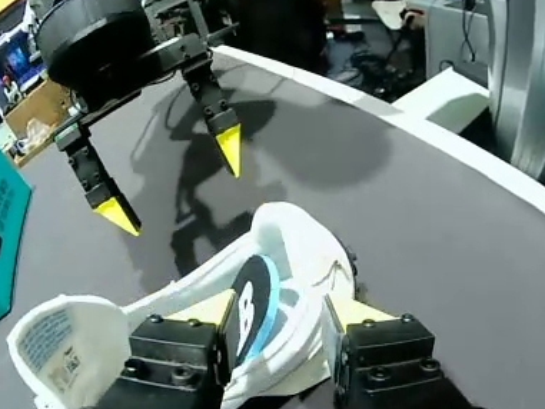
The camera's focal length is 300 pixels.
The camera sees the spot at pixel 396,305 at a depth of 8.3 in.
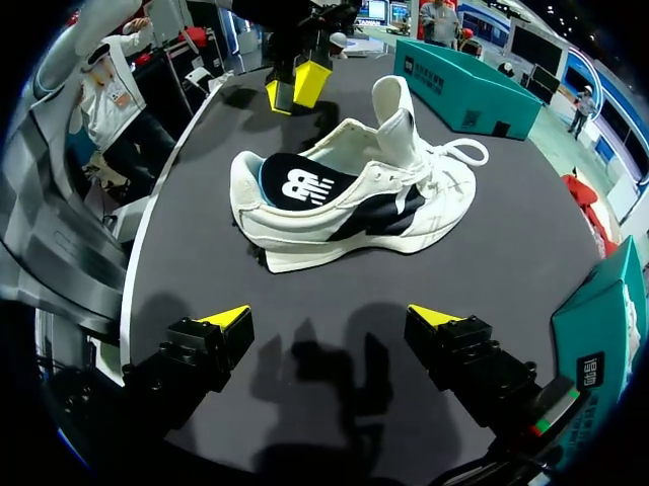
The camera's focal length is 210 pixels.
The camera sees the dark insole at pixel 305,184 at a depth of 7.4 in.
